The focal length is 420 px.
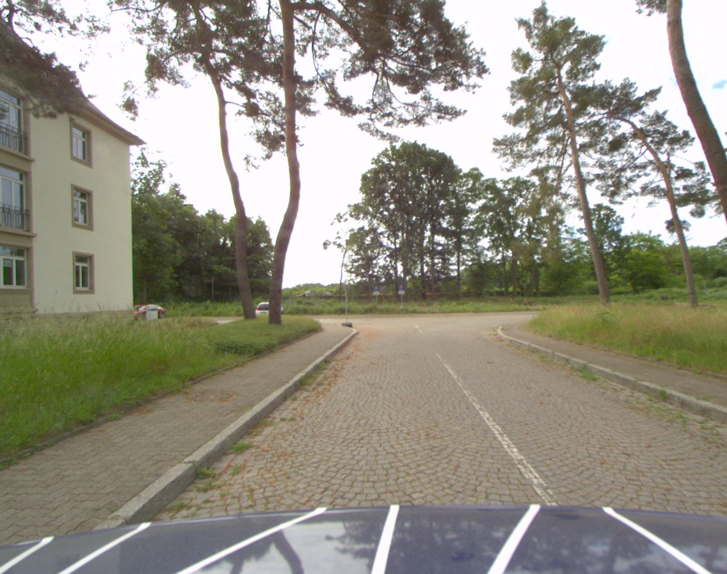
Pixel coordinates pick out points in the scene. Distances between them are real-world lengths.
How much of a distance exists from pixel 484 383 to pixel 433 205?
208 ft

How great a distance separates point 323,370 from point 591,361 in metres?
6.62

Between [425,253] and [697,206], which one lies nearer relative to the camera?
[697,206]

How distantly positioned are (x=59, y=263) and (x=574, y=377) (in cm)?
2407

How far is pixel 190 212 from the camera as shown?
7158cm

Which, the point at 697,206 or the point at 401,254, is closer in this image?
the point at 697,206

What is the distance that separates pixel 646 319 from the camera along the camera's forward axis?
1030cm

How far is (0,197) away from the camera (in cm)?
1933

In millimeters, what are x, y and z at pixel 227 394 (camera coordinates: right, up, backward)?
(-2276, -1845, -7240)

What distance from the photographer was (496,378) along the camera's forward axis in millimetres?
8569

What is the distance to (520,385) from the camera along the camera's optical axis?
25.9 feet

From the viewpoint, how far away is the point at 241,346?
10847mm

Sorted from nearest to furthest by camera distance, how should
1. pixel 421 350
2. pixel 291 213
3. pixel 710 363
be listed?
pixel 710 363 → pixel 421 350 → pixel 291 213

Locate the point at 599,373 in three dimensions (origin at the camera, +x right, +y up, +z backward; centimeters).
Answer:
(505, -183, -836)

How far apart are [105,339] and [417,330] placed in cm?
1591

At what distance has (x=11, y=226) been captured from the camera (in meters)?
19.8

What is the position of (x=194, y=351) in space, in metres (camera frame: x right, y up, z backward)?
(-3.81, -1.48, -9.85)

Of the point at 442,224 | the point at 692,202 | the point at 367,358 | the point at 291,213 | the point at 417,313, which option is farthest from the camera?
the point at 442,224

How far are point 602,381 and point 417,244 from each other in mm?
63114

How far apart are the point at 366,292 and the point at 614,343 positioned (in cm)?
5923

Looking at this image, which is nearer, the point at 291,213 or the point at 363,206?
the point at 291,213

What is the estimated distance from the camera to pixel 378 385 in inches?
324

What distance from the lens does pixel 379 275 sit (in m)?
74.1
